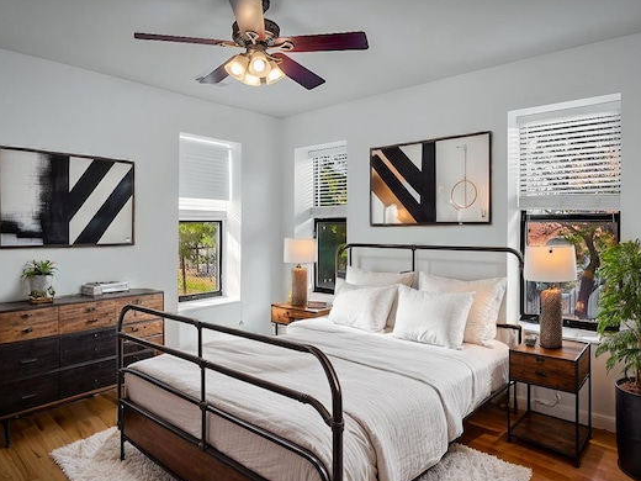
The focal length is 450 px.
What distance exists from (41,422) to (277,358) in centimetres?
203

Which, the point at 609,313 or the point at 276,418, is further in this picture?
the point at 609,313

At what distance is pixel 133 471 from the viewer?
8.65ft

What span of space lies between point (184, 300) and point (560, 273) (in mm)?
3524

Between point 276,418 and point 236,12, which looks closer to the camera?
point 276,418

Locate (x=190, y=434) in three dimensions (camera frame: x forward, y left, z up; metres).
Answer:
(2.27, 0.66, -0.98)

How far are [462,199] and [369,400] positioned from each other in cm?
227

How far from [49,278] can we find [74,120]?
1317 millimetres

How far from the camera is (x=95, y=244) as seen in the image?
152 inches

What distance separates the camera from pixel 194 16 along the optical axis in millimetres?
2799

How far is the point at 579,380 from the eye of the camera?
9.12 feet

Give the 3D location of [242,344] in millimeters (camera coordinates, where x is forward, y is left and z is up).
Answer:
(3091, 538, -718)

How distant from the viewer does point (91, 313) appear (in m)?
3.48

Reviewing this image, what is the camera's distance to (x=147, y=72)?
12.5 feet

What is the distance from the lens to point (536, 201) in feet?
11.7

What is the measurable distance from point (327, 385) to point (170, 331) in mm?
2514

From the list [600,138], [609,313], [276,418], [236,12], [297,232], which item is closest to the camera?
[276,418]

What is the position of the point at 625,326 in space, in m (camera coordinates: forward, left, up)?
(3.06, -2.11, -0.59)

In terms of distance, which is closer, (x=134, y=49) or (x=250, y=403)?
(x=250, y=403)

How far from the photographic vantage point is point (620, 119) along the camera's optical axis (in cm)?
313

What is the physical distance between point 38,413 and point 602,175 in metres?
4.68

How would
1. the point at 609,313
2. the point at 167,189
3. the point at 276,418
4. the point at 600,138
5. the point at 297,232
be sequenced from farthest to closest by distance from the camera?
the point at 297,232 → the point at 167,189 → the point at 600,138 → the point at 609,313 → the point at 276,418

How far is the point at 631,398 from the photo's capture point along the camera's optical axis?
2.59 m
